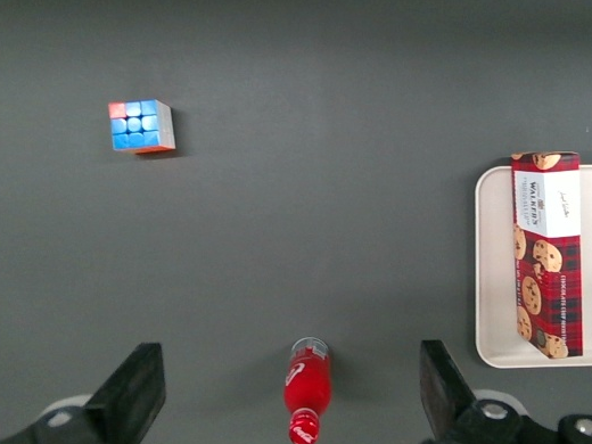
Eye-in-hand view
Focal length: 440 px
Input: distance left right from fingers to the cube, in mm? Digits only. Positive means right.
Output: -197
Input: How should I move — left/right, up/down — so the gripper aims at the red cookie box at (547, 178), in mm? Digits only. Positive means right and up.
Output: [261, 25]
Input: What's the camera's distance to the cube, in mm? Digits only.
Output: 518
